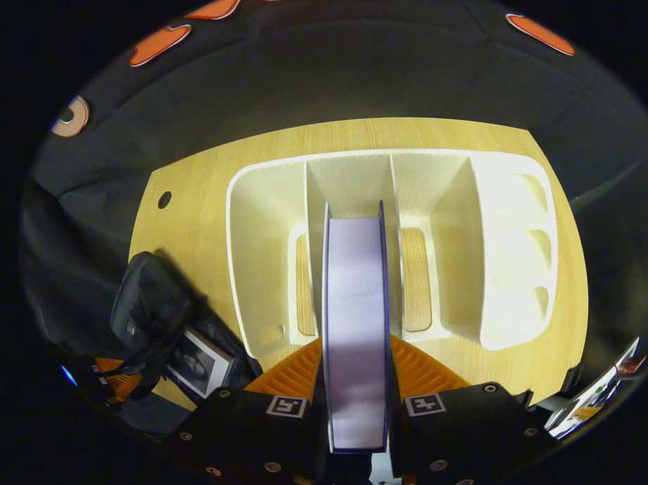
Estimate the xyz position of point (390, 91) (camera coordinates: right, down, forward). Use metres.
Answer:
(0.102, -0.298, 0.295)

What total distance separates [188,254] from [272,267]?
10.09 inches

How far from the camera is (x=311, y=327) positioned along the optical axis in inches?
12.94

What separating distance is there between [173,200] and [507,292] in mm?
693

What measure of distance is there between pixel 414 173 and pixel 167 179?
66.3 centimetres

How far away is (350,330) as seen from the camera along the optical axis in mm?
120

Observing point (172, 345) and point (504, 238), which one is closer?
point (504, 238)

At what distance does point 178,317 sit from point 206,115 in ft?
1.429

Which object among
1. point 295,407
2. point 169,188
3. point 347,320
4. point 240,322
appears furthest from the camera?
point 169,188

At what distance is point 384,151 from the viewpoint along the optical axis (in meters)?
0.190

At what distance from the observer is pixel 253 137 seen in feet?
1.574

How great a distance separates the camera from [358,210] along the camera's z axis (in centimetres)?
31.3

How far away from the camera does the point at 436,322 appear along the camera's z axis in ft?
0.949

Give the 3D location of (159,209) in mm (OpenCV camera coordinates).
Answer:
(-466, -107, 505)

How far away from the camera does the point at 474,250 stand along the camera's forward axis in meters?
0.196

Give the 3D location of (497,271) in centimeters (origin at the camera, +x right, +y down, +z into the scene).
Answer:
(16.1, 3.0, 16.6)

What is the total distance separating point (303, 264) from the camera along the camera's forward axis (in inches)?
14.16

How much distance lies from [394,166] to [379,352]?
0.613 feet

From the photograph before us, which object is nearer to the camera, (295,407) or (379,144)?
(295,407)

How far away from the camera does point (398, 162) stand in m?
0.200

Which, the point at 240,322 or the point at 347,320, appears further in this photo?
the point at 240,322

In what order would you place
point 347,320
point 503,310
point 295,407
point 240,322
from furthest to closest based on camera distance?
point 240,322 > point 503,310 > point 347,320 > point 295,407

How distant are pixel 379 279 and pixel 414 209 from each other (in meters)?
0.219
